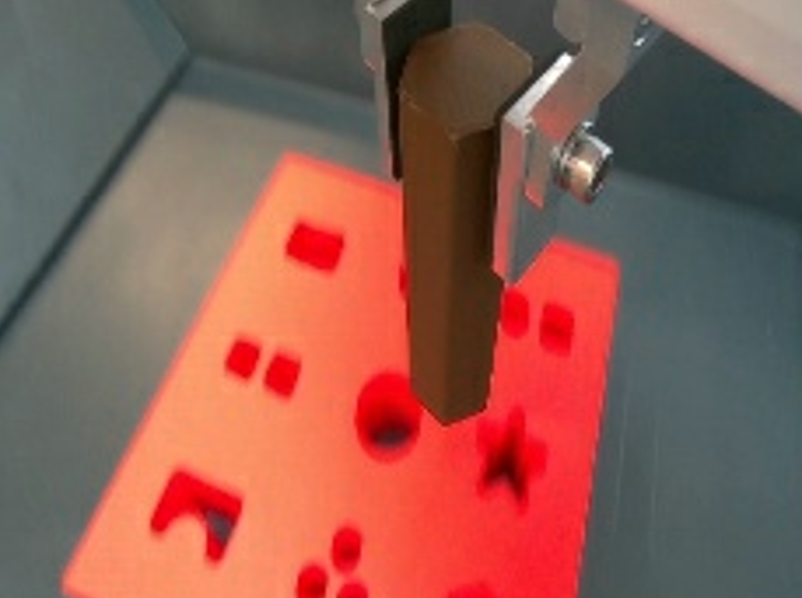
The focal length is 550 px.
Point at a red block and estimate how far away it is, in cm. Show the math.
Pixel: (285, 519)
Opposite edges: (157, 396), (583, 536)
Apparent size = sqrt((583 - 157)**2 + (536 - 396)**2) = 448 px
True size ~ 23.0 cm
Depth = focal length * true size / apparent size = 550 * 23.0 / 448 = 28.2 cm
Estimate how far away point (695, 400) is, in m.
0.356
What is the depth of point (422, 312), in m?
0.166
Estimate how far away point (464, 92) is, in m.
0.124
